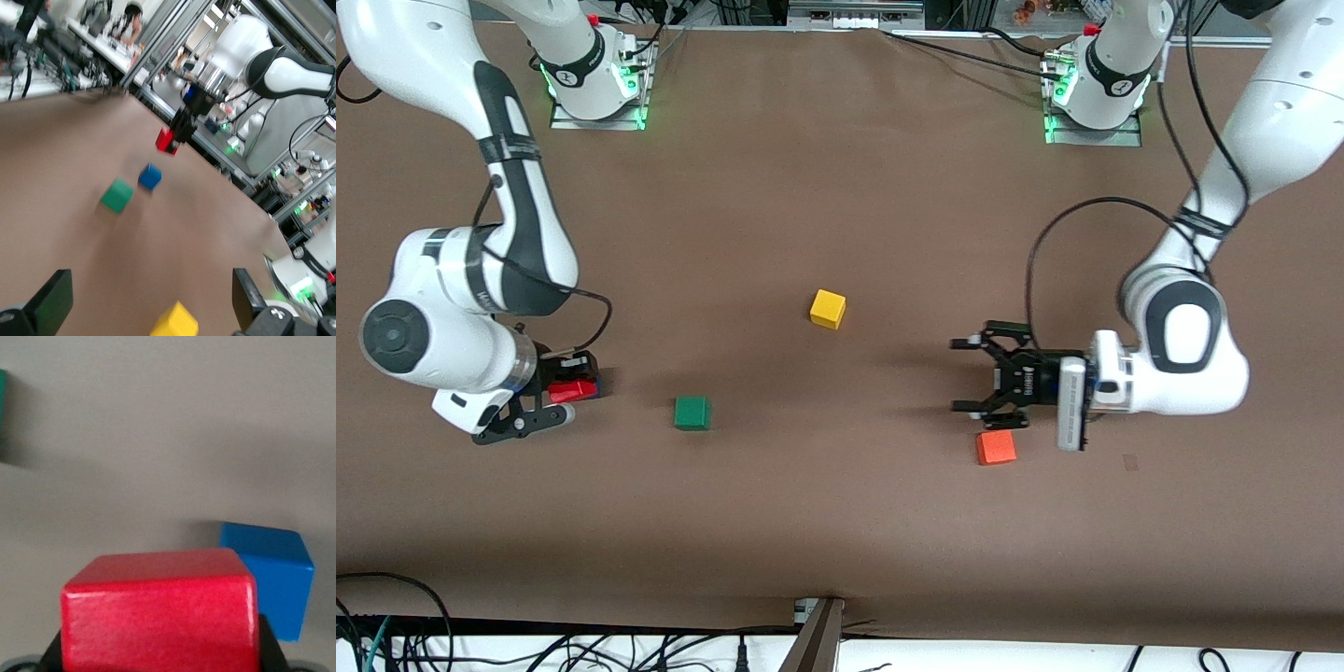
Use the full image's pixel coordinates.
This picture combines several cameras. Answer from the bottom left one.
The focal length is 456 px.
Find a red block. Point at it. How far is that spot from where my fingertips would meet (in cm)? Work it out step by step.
Where the fingertips would meet: at (174, 636), depth ≈ 16.4 cm
Red block: at (160, 651), depth ≈ 11.9 cm
Ahead = object depth - fingertip depth = 11.9 - 16.4 = -4.5 cm
Right of the fingertips ≈ -0.1 cm
Down from the fingertips ≈ -1.2 cm
Distance = sqrt(ahead^2 + right^2 + down^2) = sqrt((-4.5)^2 + (-0.1)^2 + (-1.2)^2) = 4.7 cm
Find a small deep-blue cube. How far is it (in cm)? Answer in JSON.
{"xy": [272, 576], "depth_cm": 24.4}
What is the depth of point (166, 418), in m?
0.276
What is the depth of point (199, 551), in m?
0.161
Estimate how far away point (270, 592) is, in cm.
24.6
